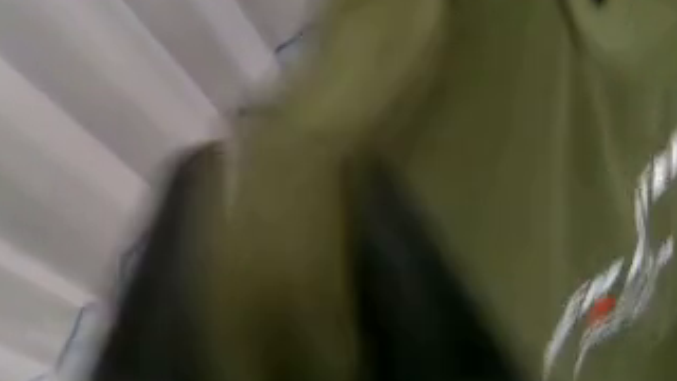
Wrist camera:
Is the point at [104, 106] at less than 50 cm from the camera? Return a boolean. false
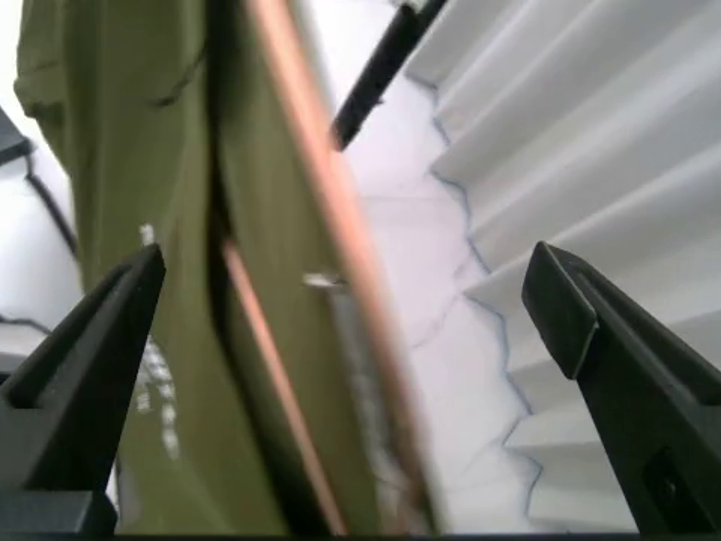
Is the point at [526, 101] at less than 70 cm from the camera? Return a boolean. false
